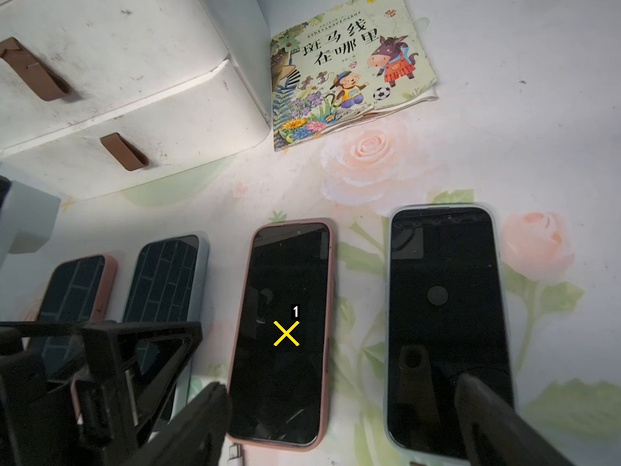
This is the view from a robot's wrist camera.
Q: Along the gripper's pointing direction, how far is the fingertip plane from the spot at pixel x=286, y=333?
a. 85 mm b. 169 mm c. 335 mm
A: a
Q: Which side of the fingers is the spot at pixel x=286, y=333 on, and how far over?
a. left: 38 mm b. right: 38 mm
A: a
